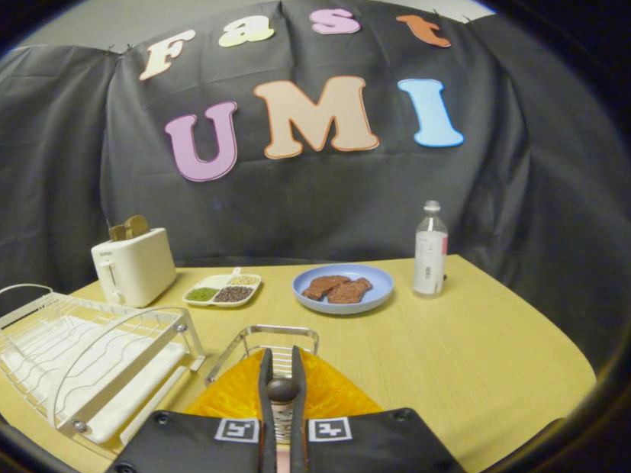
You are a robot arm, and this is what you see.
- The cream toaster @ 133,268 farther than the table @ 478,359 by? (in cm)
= 18.7
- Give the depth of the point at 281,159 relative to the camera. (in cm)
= 73.8
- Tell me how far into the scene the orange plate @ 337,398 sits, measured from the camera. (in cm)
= 8.2
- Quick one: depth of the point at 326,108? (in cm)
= 69.0
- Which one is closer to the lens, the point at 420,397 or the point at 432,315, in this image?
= point at 420,397
